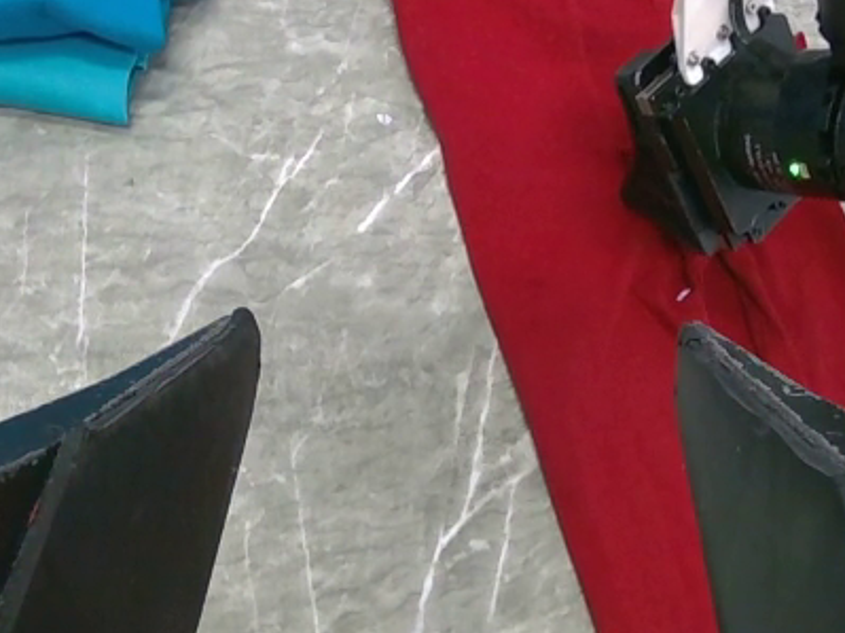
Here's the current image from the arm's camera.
1. How much more forward travel do the fingers need to be level with the red cloth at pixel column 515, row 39 (cm)? No need to be exact. Write numbers in words.
thirty-one centimetres
2. Is the red cloth sitting left or right of the fingertips?
right
